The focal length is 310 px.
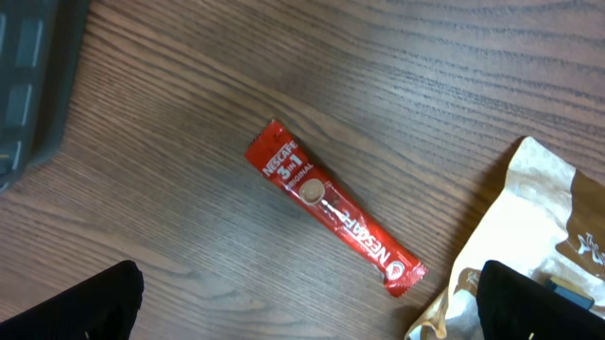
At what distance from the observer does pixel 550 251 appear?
0.616ft

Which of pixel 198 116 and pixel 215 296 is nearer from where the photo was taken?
pixel 198 116

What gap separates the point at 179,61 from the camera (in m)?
0.206

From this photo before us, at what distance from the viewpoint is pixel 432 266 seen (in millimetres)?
231

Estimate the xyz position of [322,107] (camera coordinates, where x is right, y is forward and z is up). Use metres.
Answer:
(0.013, 0.205, 0.042)

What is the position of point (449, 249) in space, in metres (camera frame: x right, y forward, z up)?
(0.108, 0.225, -0.058)

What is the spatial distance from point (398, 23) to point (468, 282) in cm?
18.3

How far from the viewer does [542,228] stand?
18.4cm

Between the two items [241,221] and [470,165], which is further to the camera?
[241,221]

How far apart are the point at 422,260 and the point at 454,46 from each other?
0.150 metres

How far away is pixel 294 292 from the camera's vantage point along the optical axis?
0.249 meters

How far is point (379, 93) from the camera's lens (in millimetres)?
200

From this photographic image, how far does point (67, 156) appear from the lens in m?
0.233

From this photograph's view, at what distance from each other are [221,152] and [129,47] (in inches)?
3.66

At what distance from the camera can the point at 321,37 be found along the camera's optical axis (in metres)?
0.193

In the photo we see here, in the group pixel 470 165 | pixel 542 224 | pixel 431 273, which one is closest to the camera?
pixel 542 224

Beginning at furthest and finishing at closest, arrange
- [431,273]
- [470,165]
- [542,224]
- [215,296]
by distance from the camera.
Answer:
[215,296] > [431,273] > [470,165] > [542,224]

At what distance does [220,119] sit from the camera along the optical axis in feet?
0.702

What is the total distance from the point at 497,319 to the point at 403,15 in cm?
17.0

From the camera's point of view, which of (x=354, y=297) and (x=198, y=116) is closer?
(x=198, y=116)

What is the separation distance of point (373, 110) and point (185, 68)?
129 mm

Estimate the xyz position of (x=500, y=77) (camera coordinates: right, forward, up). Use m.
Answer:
(0.123, 0.190, 0.058)

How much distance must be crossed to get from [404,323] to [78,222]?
0.278 meters
